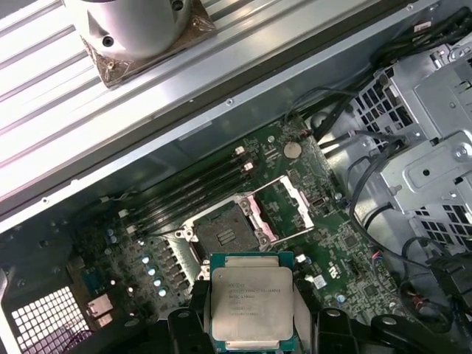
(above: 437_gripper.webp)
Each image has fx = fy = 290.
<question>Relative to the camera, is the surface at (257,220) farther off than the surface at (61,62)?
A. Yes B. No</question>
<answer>B</answer>
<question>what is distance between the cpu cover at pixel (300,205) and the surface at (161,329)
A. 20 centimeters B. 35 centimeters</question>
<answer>A</answer>
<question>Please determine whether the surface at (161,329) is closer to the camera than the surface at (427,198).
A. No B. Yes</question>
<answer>B</answer>
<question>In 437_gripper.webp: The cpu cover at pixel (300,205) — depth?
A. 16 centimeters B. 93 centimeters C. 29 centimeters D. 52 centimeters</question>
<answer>C</answer>
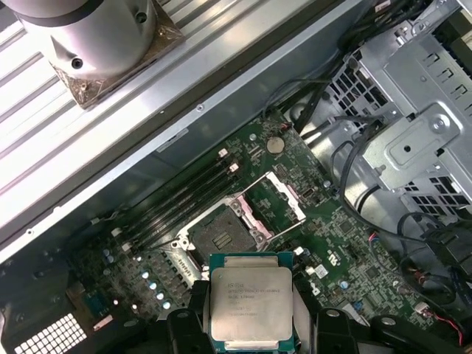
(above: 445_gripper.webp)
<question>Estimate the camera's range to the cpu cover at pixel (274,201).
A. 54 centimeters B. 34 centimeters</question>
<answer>B</answer>
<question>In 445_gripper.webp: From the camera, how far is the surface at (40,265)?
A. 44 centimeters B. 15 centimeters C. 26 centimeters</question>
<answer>C</answer>
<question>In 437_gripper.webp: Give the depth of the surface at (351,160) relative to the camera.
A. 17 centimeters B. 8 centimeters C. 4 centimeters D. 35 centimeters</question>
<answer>D</answer>
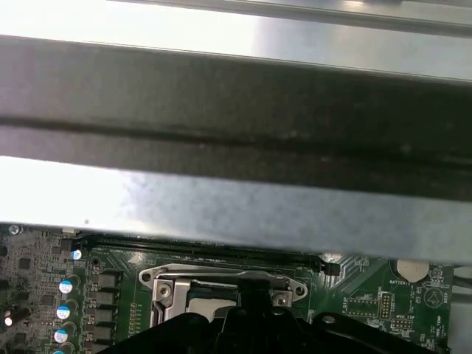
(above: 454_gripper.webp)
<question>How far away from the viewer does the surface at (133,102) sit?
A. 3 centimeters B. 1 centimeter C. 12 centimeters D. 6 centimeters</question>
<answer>A</answer>
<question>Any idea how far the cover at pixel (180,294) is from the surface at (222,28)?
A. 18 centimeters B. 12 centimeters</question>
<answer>A</answer>
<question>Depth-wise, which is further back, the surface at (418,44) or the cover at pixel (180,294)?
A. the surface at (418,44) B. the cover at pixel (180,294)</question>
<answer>A</answer>
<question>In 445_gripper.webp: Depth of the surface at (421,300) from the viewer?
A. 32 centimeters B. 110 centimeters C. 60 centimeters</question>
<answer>A</answer>
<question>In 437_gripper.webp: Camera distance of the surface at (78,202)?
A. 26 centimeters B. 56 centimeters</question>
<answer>A</answer>
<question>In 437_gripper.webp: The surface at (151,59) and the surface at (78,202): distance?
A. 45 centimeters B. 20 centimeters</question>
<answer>B</answer>
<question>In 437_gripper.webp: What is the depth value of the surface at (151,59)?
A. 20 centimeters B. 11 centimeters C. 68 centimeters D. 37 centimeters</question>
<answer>D</answer>
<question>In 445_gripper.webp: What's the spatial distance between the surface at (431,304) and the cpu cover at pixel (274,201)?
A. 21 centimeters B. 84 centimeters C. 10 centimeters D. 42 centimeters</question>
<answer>A</answer>
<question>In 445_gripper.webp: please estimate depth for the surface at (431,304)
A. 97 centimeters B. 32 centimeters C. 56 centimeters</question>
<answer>B</answer>
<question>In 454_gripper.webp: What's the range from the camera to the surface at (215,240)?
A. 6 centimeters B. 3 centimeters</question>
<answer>B</answer>
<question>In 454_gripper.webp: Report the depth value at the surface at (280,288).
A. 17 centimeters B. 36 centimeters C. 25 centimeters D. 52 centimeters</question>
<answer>A</answer>
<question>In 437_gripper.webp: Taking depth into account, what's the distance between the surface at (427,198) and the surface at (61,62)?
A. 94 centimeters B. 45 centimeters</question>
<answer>B</answer>
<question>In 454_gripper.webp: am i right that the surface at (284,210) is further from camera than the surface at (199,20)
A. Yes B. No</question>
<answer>B</answer>
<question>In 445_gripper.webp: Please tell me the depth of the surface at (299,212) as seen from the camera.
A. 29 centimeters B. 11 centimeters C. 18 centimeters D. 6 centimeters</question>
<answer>A</answer>
